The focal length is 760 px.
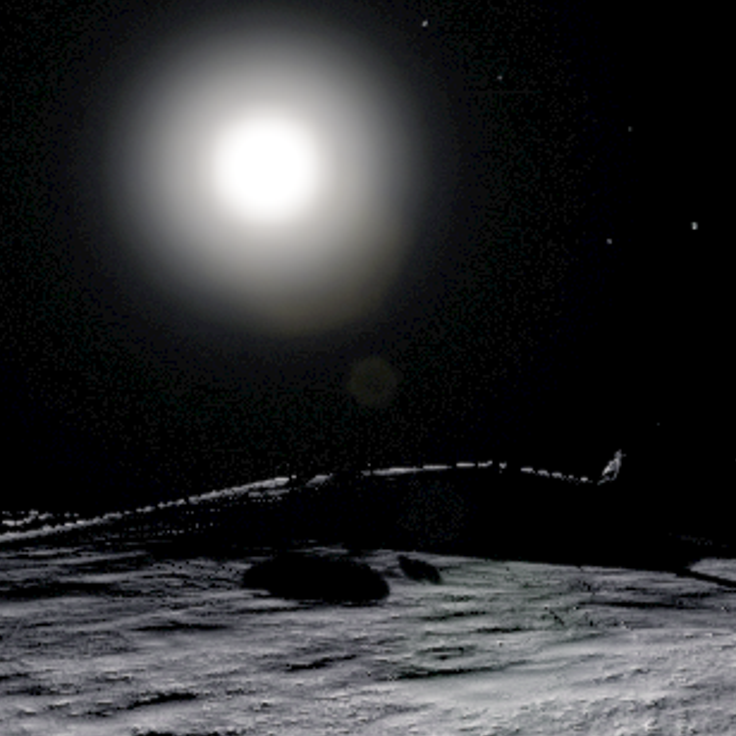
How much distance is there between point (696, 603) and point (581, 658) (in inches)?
151

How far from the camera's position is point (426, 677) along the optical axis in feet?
20.6

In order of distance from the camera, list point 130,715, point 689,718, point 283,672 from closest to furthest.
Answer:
point 689,718
point 130,715
point 283,672

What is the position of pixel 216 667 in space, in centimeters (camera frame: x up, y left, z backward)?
(-294, 145, -715)

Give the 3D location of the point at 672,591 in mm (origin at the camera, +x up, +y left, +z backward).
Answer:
(-3169, -4217, -10120)

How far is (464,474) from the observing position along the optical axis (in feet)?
76.3

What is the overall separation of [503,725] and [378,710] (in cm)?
109

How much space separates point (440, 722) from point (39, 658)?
513 cm

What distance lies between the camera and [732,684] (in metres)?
4.93

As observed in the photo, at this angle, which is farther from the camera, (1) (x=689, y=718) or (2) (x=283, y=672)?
(2) (x=283, y=672)

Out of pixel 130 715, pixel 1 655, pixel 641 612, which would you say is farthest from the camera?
pixel 641 612

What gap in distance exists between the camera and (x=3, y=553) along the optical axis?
1758cm

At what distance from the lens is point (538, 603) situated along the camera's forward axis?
9579mm

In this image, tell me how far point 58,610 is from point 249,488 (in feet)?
46.0

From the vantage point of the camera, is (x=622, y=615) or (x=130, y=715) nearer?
(x=130, y=715)

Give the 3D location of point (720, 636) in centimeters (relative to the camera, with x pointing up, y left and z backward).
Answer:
(-247, -318, -653)

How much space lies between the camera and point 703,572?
12250 millimetres

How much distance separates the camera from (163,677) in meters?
6.90

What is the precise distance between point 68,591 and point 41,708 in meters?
6.45

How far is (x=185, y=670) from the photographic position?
7.12 metres

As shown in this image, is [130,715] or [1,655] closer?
[130,715]

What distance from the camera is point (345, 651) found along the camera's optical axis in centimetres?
754

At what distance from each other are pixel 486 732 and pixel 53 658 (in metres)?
5.40
